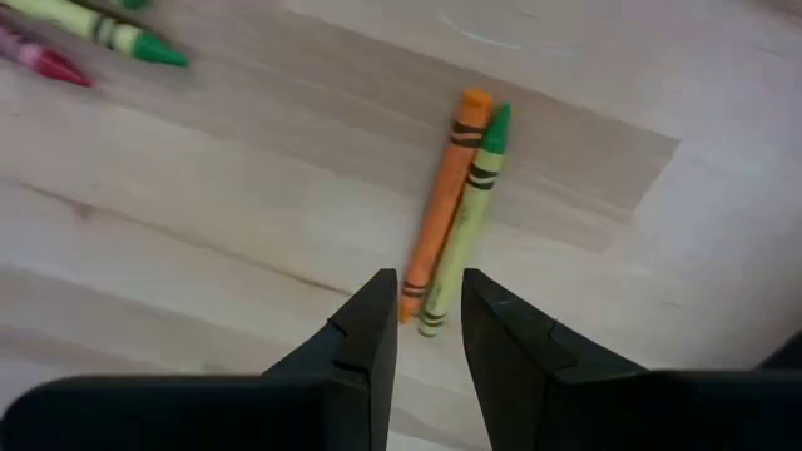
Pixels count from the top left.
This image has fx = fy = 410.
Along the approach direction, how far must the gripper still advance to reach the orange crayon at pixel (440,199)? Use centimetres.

3.3 cm.

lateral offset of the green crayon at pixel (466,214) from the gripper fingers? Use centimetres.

Right: 1.1 cm.

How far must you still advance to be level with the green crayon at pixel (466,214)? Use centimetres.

3.2 cm.

